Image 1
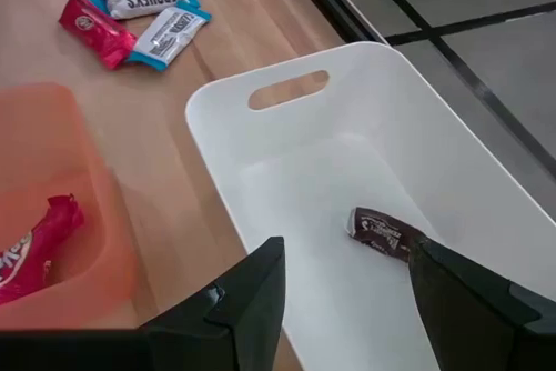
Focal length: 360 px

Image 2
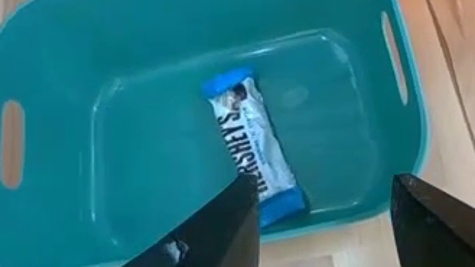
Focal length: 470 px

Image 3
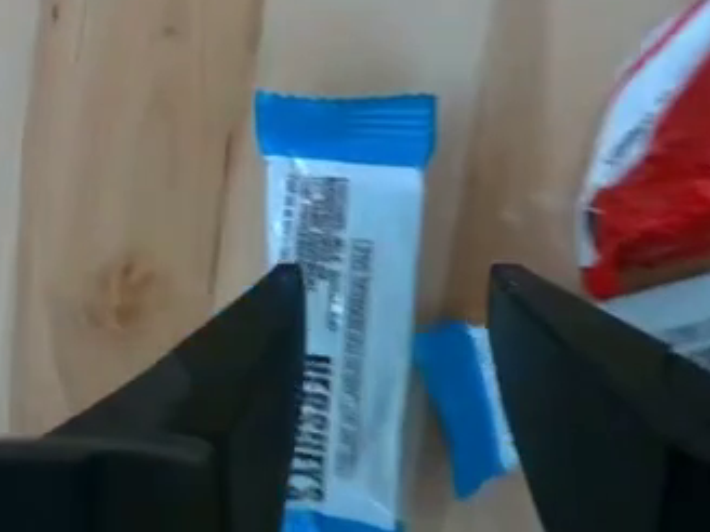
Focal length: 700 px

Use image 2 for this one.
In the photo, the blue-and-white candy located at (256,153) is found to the left of the gripper.
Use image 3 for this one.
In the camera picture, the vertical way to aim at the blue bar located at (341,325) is down.
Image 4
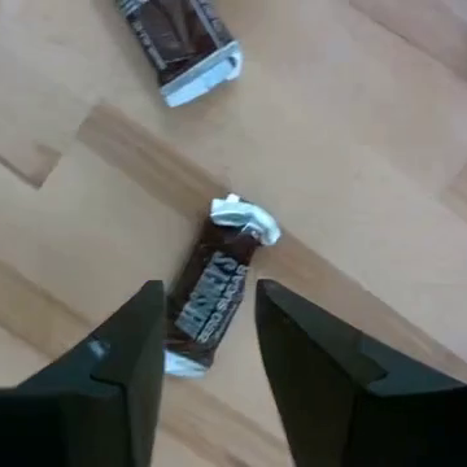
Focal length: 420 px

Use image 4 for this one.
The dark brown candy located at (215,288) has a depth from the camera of 15.6 centimetres.
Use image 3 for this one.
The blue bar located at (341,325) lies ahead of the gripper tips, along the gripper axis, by 1.6 centimetres.
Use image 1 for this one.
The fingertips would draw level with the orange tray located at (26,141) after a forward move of 11.9 centimetres.
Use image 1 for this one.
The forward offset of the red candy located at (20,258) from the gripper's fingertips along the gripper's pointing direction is 7.0 centimetres.
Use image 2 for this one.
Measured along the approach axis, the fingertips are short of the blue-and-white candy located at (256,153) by 13.6 centimetres.
